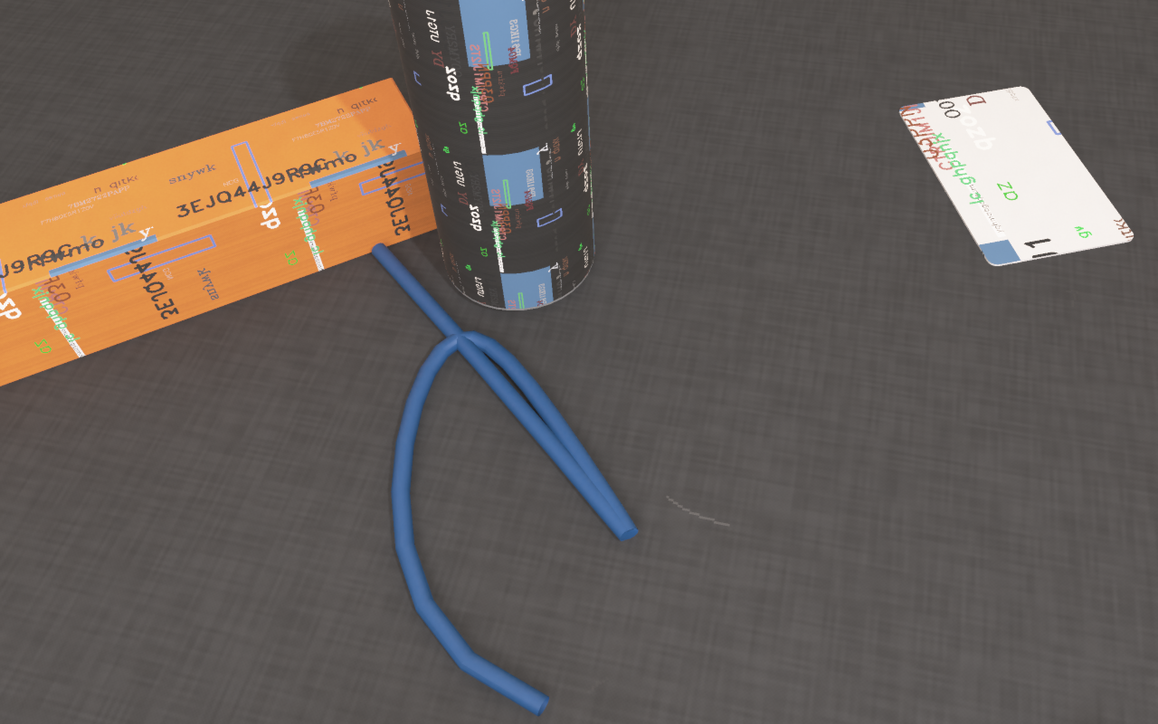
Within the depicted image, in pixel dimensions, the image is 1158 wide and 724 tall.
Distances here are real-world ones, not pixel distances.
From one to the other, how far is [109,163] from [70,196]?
73 mm

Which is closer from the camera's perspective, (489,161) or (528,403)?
(489,161)

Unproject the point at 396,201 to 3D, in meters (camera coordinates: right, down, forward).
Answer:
(-0.064, -0.056, 0.364)

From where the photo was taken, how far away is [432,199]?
33.2 cm

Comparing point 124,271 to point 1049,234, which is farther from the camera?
point 1049,234

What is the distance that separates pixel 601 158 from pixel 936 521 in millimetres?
185

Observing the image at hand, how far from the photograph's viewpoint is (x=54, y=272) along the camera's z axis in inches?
12.77

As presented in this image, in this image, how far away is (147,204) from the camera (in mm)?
341

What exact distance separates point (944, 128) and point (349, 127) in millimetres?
224

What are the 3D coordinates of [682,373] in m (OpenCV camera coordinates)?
(0.034, 0.004, 0.339)

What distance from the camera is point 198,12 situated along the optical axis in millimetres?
470

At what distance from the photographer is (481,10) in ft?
0.850

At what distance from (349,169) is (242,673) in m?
0.162

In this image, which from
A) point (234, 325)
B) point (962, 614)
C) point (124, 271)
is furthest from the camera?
point (234, 325)

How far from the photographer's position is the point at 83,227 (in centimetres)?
33.6

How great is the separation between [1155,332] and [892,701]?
16.0 cm

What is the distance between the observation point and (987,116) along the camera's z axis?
40.6cm

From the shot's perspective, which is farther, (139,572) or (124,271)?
(124,271)

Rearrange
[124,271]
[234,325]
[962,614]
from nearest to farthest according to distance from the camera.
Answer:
[962,614] < [124,271] < [234,325]

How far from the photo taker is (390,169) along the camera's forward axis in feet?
1.155

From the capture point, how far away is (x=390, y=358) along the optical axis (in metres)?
0.348

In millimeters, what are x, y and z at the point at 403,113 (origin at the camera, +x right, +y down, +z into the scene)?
(-61, -86, 363)

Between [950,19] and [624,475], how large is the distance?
0.865 ft
